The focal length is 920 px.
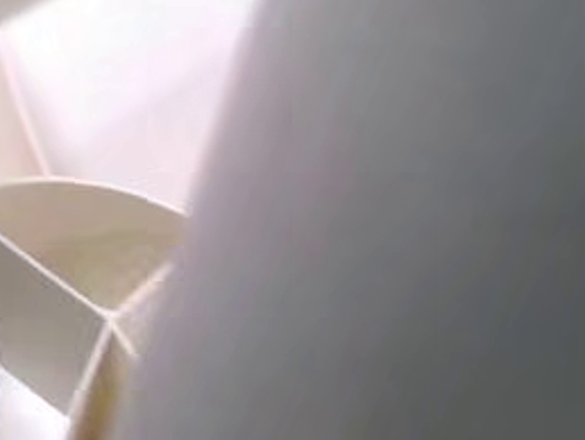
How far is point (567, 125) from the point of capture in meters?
0.08

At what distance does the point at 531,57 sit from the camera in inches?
2.47

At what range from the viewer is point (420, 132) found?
2.90 inches

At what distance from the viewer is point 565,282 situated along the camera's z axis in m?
0.08

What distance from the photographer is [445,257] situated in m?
0.08

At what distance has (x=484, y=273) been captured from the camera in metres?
0.08
